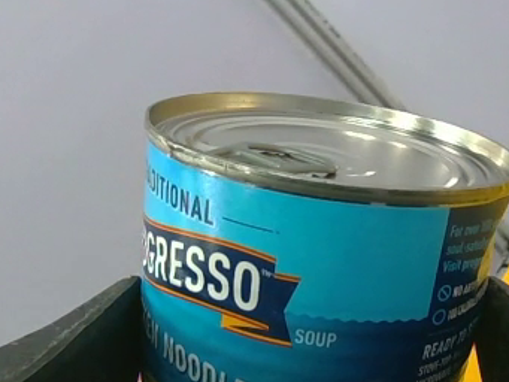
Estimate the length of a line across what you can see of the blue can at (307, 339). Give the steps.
True size ≈ 6.7 cm
Opposite edges: (146, 335), (470, 345)
Size in the image = √((470 - 146)² + (345 - 335)²) = 324 px
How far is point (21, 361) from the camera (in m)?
0.091
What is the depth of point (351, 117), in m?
0.157
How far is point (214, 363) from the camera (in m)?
0.109
